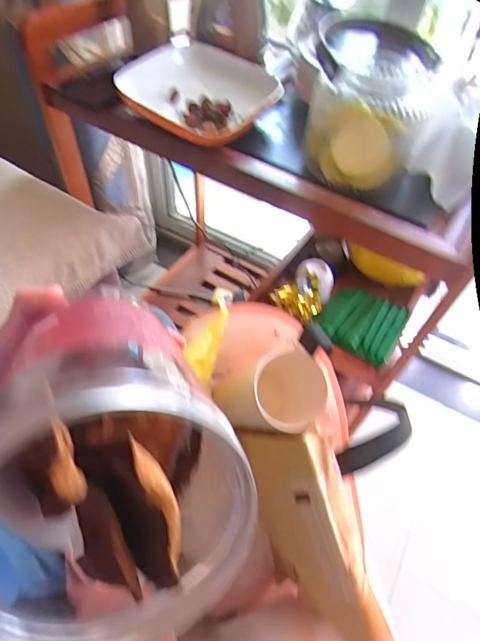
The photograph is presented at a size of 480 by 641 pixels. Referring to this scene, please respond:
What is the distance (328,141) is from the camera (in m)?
0.467

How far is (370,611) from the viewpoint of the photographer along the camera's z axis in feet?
0.982

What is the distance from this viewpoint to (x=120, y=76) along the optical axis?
0.538m

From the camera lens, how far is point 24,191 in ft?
1.991

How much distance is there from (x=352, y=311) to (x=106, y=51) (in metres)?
0.611

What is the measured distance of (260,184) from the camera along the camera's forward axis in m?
0.472

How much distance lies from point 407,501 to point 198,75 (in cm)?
84.5

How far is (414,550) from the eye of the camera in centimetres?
78.4

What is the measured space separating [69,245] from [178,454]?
471 mm

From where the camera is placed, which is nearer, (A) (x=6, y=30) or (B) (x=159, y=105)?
(B) (x=159, y=105)

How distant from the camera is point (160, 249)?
127.8cm

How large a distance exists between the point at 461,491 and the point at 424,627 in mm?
281

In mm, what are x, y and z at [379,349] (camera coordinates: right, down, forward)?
(211, 44, 607)

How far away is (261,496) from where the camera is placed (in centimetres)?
41.3

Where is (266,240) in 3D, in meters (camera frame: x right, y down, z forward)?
(0.082, -0.250, 1.254)

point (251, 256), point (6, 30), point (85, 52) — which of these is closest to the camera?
point (85, 52)

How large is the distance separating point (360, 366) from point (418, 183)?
0.891 feet

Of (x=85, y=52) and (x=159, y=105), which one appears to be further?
(x=85, y=52)

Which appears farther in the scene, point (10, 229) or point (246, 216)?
point (246, 216)

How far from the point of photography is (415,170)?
451 millimetres

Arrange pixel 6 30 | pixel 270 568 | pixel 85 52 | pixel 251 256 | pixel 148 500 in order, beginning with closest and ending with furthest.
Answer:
pixel 148 500 → pixel 270 568 → pixel 85 52 → pixel 6 30 → pixel 251 256

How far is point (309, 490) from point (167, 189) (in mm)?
983

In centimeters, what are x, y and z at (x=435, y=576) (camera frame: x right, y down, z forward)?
(37.2, 48.8, 76.4)
